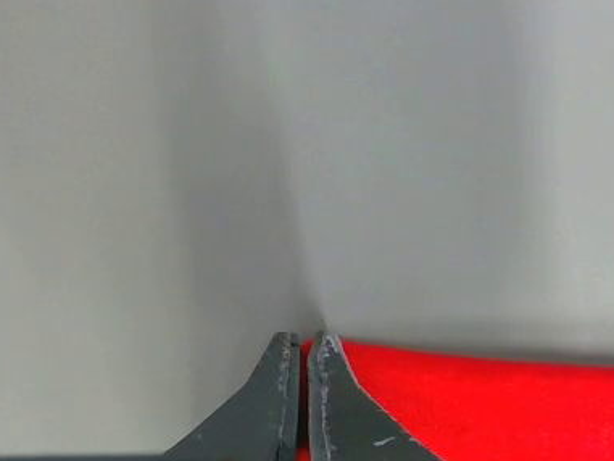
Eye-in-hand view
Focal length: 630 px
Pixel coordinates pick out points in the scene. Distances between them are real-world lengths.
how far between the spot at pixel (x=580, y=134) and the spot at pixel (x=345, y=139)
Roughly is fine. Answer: Straight-line distance, the spot at pixel (x=580, y=134) to the spot at pixel (x=345, y=139): 0.05 metres.
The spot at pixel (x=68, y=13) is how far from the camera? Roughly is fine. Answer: The estimated depth of the spot at pixel (x=68, y=13) from the camera is 0.15 metres.
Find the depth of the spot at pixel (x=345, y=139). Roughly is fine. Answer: The distance between the lens and the spot at pixel (x=345, y=139) is 0.14 metres.
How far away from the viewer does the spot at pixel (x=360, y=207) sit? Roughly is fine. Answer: The camera's distance to the spot at pixel (x=360, y=207) comes out to 0.14 metres.
